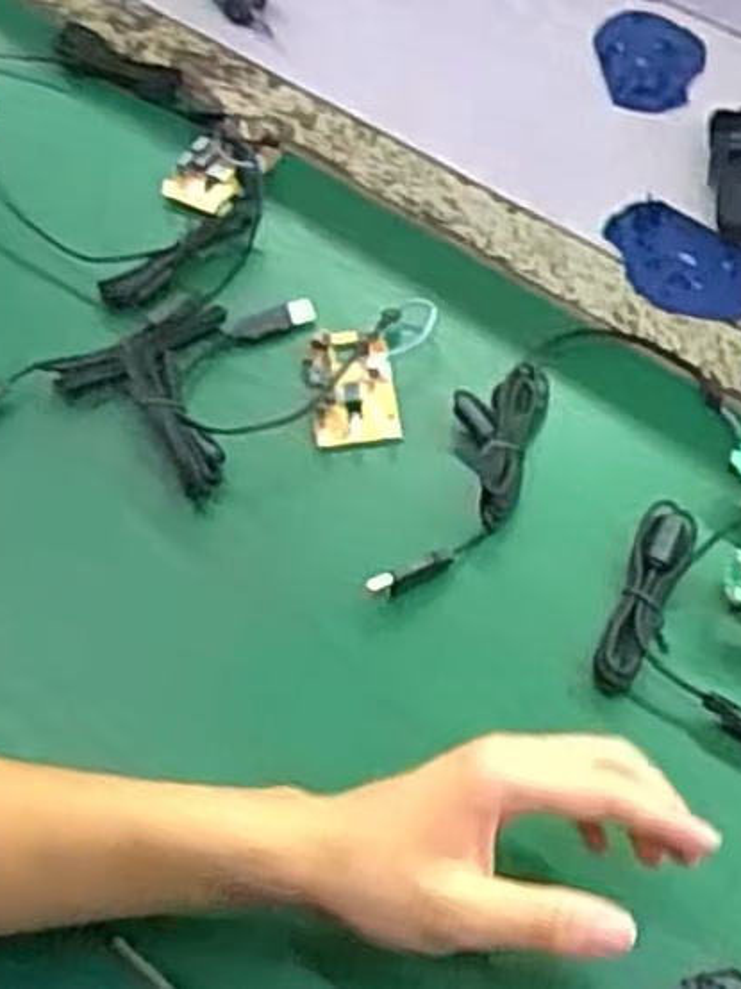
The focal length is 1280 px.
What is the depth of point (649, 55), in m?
0.862
